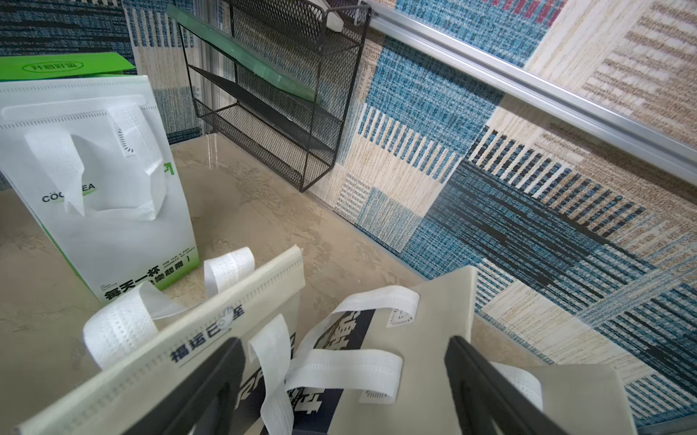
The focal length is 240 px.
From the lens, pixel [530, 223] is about 44 centimeters away.
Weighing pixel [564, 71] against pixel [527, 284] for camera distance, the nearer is pixel [564, 71].
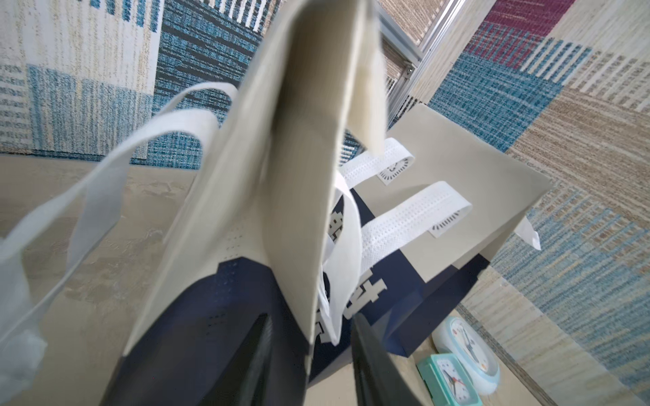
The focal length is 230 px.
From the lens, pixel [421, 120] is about 21 centimeters away.
